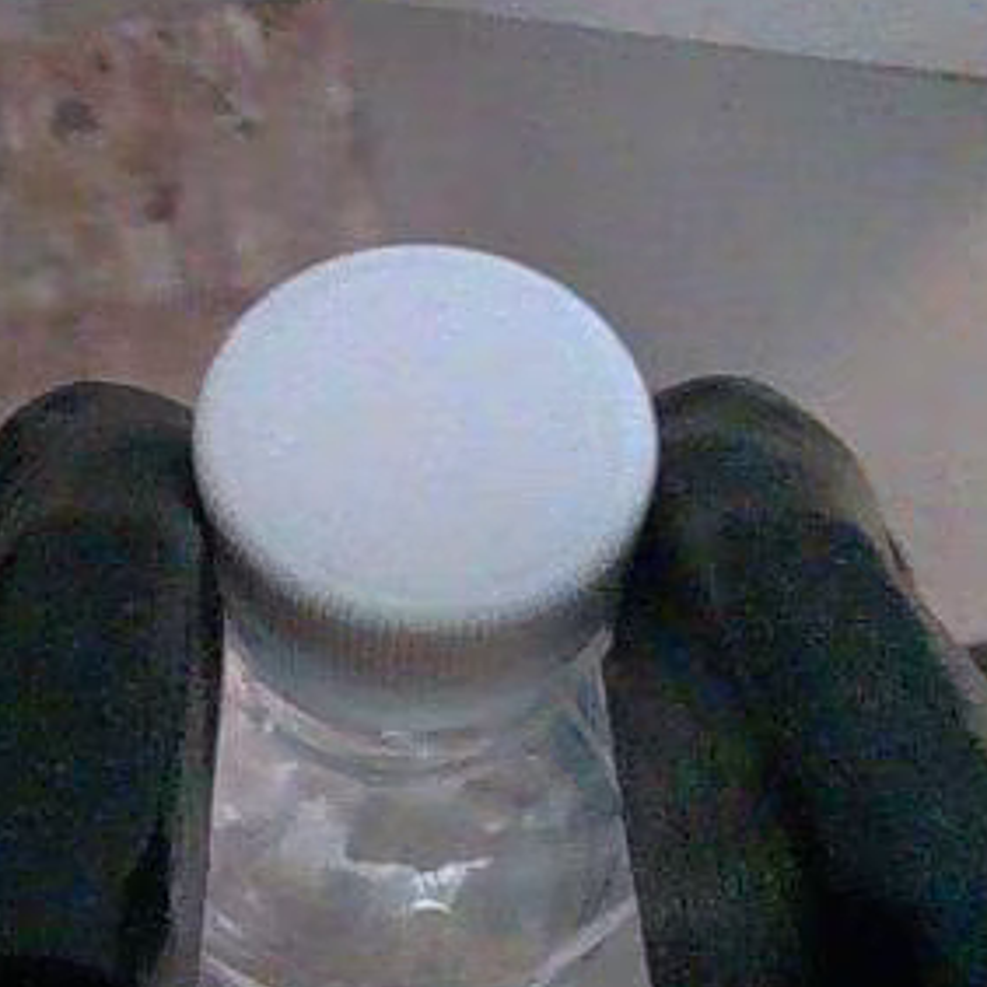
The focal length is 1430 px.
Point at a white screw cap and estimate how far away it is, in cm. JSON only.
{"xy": [425, 428], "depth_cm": 8.4}
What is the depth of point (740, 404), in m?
0.090
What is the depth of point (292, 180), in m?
0.680
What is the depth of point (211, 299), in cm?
68.7
